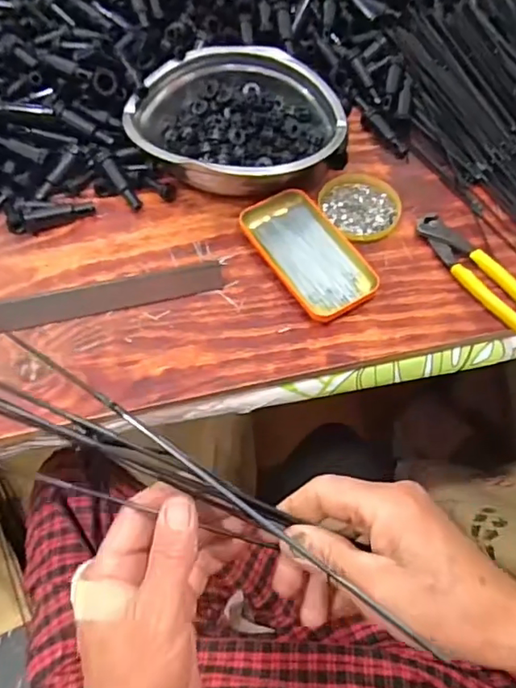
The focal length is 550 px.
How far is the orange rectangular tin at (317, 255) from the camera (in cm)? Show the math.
Opposite edges: (266, 198), (354, 308)
True span ≈ 13.4 cm
Apparent span = √((354 - 266)² + (308 - 198)²) = 141 px
Distance = focal length · true span / apparent span = 550 · 13.4 / 141 = 52.3 cm
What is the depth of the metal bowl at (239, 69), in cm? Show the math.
Opposite edges: (121, 123), (348, 123)
True span ≈ 24.3 cm
Apparent span = 348 - 121 = 227 px
Distance = focal length · true span / apparent span = 550 · 24.3 / 227 = 58.9 cm
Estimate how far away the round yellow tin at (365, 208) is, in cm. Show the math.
Opposite edges: (318, 204), (402, 204)
True span ≈ 8.6 cm
Apparent span = 402 - 318 = 84 px
Distance = focal length · true span / apparent span = 550 · 8.6 / 84 = 56.3 cm
